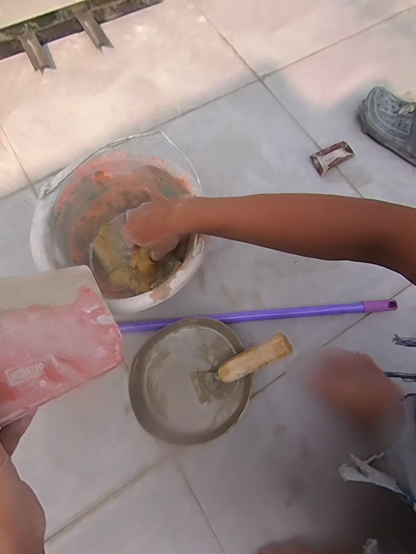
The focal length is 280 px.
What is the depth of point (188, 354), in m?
0.433
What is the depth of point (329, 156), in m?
0.626
